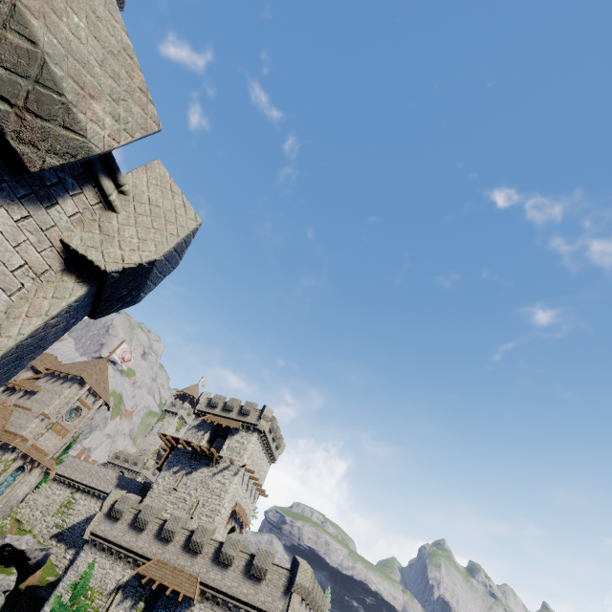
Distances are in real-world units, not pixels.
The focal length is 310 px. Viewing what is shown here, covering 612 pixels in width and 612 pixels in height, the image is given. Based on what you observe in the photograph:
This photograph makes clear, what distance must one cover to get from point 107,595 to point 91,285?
115ft

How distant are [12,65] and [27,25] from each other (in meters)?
0.37

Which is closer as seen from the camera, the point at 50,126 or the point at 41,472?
the point at 50,126

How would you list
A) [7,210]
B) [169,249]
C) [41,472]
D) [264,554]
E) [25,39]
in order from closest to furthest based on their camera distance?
[25,39], [7,210], [169,249], [264,554], [41,472]

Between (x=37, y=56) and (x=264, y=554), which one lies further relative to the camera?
(x=264, y=554)

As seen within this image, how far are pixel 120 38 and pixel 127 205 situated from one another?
187 cm

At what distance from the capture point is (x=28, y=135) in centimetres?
292

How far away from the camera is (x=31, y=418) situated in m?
35.7

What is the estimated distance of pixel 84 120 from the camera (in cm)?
321

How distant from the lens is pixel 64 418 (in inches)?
1495

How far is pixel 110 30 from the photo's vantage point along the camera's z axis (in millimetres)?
3361

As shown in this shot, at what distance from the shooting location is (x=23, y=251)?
3264mm

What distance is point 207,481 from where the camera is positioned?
1432 inches

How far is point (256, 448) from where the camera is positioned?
4066 cm

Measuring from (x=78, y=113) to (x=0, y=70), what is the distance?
59cm

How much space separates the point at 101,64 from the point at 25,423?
4676 centimetres

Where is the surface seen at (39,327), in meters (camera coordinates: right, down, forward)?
(-2.85, 0.23, 3.28)

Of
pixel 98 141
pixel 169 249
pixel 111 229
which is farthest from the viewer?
pixel 169 249

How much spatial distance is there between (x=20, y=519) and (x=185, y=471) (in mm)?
26636

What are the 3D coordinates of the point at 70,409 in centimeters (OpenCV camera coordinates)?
(-2980, 1312, 3869)

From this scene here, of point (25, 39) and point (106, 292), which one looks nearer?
point (25, 39)

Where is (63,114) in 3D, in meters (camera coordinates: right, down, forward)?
(-2.42, -1.92, 3.06)

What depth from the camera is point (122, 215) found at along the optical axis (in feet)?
13.8
